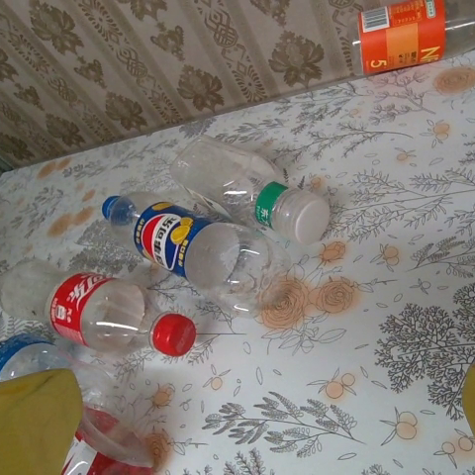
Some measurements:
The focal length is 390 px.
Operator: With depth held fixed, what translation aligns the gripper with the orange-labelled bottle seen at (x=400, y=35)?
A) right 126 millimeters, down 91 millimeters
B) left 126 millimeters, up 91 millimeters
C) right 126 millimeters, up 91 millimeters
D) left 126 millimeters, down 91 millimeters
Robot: C)
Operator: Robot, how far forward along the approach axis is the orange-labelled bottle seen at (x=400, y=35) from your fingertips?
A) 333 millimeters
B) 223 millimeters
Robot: A)
